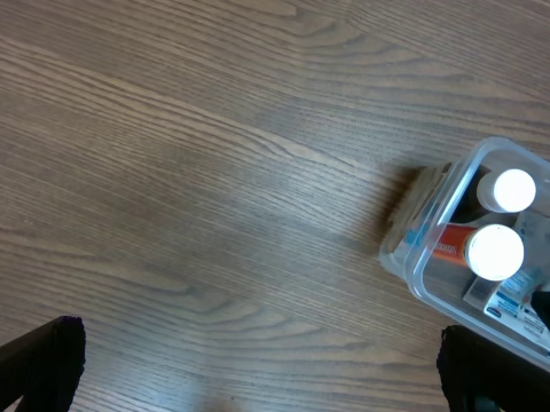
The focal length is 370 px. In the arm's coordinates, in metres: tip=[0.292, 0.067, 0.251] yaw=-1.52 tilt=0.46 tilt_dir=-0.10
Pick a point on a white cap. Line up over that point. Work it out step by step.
White cap: pixel (494, 245)
Spot straight below the gripper: (239, 240)
Error right in the image ≈ 0.151 m
Error up in the image ≈ 0.011 m
Image right, in the arm's axes = (cos(yaw), sin(yaw)) = (cos(-1.52), sin(-1.52)) = (0.051, -0.999)
Image up, in the arm's axes = (-sin(yaw), cos(yaw)) = (0.999, 0.051)
Move = error right × image right + error up × image up = 0.151 × (0.051, -0.999) + 0.011 × (0.999, 0.051) = (0.019, -0.150) m
Goal = tip + move = (0.292, 0.067) + (0.019, -0.150) = (0.311, -0.083) m
Length of the move = √(0.019² + (-0.150)²) = 0.151 m
Lined up already (within 0.02 m)? 0.151 ≥ 0.02, so no
